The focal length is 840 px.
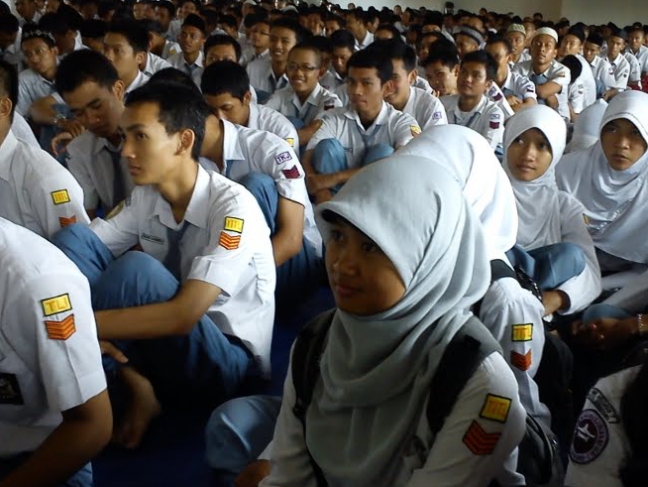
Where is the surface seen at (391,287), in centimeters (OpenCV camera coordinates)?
(11, 7, 136)

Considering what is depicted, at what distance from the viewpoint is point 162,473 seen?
226 centimetres

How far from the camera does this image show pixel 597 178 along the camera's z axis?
3503 millimetres

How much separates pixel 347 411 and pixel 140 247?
1488 millimetres

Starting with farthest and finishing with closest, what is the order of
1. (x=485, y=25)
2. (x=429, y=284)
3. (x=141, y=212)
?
1. (x=485, y=25)
2. (x=141, y=212)
3. (x=429, y=284)

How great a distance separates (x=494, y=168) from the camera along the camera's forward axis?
2.38m

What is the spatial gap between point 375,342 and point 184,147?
1.34 m

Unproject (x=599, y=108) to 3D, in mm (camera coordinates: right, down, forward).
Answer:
(1763, -862, 5241)

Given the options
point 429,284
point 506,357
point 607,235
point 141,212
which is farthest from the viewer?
point 607,235

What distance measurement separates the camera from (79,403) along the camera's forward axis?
163cm

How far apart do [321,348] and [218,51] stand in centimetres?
423

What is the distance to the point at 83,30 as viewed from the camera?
641 centimetres

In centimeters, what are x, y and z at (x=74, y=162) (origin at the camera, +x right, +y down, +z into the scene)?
(-103, -34, 356)

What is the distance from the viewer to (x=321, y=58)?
18.3 feet

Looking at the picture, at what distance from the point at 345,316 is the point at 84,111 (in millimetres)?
2337

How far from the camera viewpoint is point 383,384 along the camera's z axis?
1396 millimetres

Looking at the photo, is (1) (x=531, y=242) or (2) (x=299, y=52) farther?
(2) (x=299, y=52)

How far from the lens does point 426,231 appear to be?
1.36 meters

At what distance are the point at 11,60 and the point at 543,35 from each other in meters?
4.29

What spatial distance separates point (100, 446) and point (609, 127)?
2.57 meters

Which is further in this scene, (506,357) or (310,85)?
(310,85)

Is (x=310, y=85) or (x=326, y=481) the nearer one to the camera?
(x=326, y=481)

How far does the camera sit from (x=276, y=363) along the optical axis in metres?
2.90
